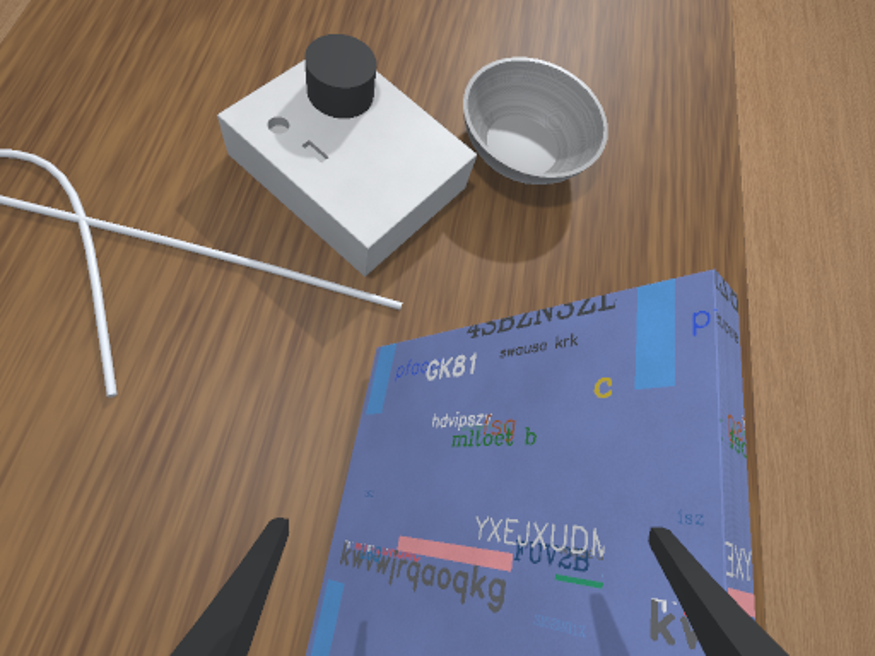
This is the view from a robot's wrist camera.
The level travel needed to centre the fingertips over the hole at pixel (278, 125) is 24.5 centimetres.
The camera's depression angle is 66 deg.
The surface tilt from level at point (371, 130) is 0 deg.
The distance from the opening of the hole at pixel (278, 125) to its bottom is 0.8 centimetres.
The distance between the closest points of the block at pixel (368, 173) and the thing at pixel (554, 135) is 0.8 centimetres.
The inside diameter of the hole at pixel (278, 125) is 1.3 centimetres.
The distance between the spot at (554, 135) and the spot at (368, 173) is 16.1 centimetres.
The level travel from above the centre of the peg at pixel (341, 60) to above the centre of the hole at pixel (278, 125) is 4.8 centimetres.
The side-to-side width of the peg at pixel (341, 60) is 4.3 centimetres.
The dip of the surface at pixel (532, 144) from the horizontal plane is 0 deg.
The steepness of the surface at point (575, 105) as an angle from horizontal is 63 deg.
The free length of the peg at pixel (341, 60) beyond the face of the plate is 2.5 centimetres.
